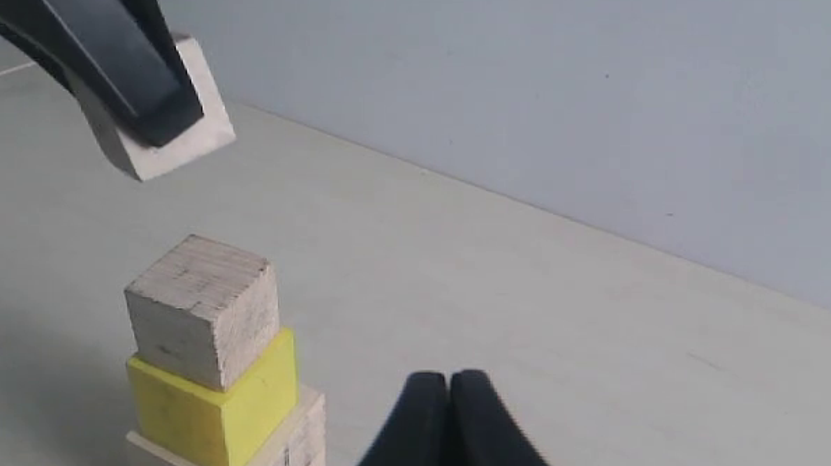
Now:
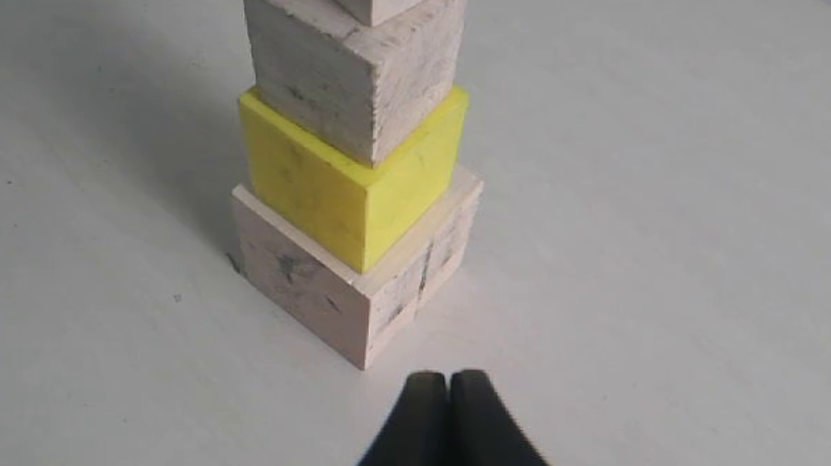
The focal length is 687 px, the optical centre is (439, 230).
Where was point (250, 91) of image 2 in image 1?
[134, 356]
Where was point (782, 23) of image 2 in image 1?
[561, 243]
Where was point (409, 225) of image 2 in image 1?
[266, 436]
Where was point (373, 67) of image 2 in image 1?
[210, 323]
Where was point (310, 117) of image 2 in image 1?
[176, 365]
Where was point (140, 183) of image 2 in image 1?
[48, 454]
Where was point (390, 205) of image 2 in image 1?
[244, 419]
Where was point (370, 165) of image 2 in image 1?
[221, 389]
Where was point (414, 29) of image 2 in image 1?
[236, 296]
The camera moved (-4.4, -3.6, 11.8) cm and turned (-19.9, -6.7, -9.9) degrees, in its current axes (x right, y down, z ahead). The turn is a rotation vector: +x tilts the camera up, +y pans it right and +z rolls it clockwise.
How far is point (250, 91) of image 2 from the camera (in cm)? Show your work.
In image 1: (134, 356)
Lens distortion: small
Corrected for the turn = (134, 356) rotated by (19.9, 6.7, 9.9) degrees = (228, 70)
Parallax in x = 228 − 250 = -22 px
Pixels from centre = 228 − 439 = -211 px
Depth = (focal length × move right − pixels from centre × move ahead) ÷ parallax = (687 × (-4.4) − (-211) × 11.8) ÷ (-22) = (-3022.8 − (-2489.8)) ÷ (-22) = -533 ÷ (-22) = 24.2 cm
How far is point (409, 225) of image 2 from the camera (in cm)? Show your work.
In image 1: (266, 436)
Lens distortion: small
Corrected for the turn = (266, 436) rotated by (19.9, 6.7, 9.9) degrees = (343, 167)
Parallax in x = 343 − 409 = -66 px
Pixels from centre = 343 − 439 = -96 px
Depth = (focal length × move right − pixels from centre × move ahead) ÷ parallax = (687 × (-4.4) − (-96) × 11.8) ÷ (-66) = (-3022.8 − (-1132.8)) ÷ (-66) = -1890 ÷ (-66) = 28.6 cm
